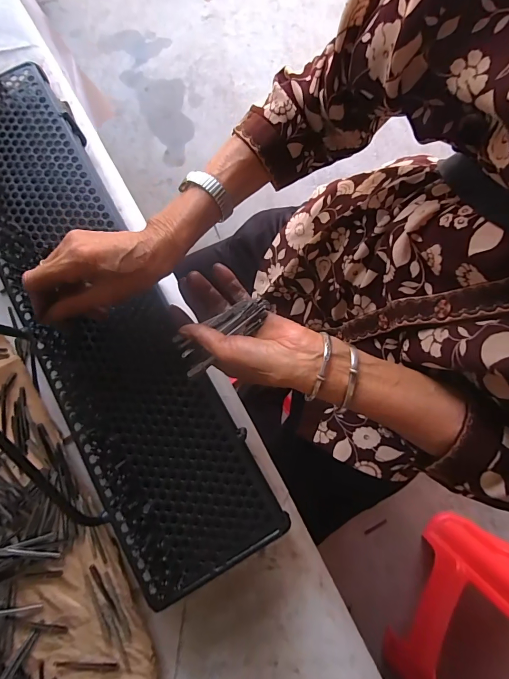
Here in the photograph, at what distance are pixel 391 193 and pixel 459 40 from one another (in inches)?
6.67

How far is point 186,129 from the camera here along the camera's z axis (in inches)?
45.02

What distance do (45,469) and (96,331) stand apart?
176 mm

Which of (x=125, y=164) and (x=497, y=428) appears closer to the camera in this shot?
(x=497, y=428)

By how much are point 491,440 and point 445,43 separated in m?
0.284

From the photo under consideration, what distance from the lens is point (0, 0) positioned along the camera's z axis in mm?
489

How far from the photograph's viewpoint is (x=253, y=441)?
0.449m

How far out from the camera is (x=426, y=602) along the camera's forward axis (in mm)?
1016

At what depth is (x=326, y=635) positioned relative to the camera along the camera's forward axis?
42.8 cm

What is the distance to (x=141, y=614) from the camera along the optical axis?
403 mm

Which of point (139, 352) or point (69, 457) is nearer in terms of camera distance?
point (139, 352)

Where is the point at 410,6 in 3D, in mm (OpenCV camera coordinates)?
(91, -197, 195)

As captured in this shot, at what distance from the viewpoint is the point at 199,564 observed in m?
0.363

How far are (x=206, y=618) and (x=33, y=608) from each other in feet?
0.621

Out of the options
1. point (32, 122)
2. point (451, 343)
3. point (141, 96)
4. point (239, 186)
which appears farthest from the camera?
point (141, 96)

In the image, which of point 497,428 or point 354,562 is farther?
point 354,562

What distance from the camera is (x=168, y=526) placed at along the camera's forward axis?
364 millimetres

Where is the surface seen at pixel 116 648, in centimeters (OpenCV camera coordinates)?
(-14.8, 32.0, 41.2)

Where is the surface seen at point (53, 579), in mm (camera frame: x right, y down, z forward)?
(-224, 260, 419)

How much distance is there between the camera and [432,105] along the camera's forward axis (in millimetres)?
248

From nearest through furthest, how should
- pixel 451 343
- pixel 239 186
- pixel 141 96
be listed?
pixel 451 343, pixel 239 186, pixel 141 96

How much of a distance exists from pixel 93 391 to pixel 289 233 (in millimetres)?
329

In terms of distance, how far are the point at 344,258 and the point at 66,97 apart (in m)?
0.469
